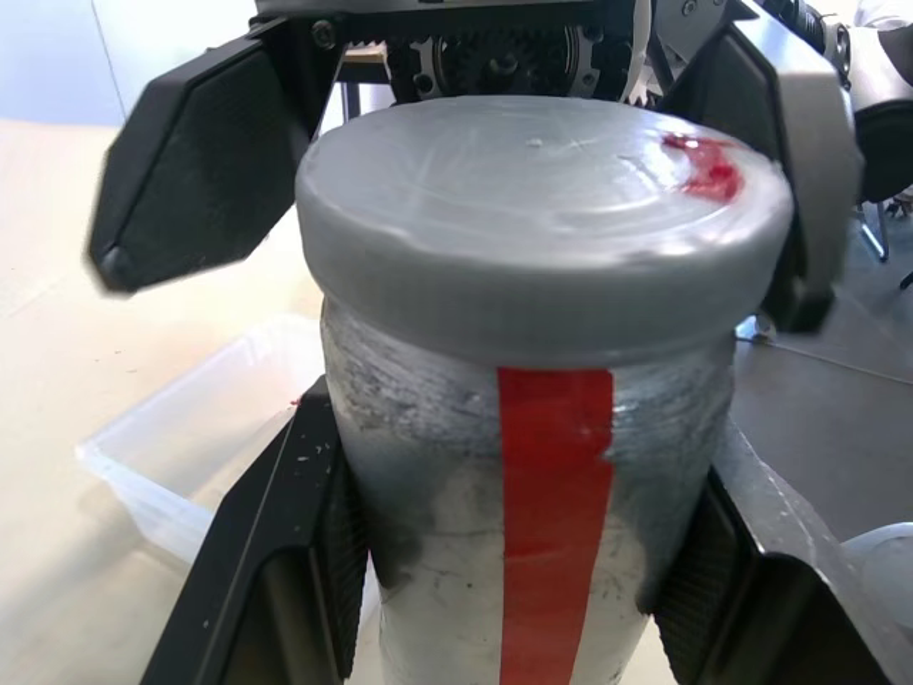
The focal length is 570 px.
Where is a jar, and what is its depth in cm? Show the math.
Pixel: (531, 500)
Opposite edges: (330, 390), (731, 390)
Size in the image = 731 − 330 = 401 px
True size ≈ 4.3 cm
Depth = focal length × true size / size in the image = 570 × 4.3 / 401 = 6.1 cm
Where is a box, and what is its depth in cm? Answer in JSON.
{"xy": [187, 444], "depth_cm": 24.5}
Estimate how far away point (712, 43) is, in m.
0.086
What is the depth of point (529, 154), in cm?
6.2
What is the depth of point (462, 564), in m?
0.062
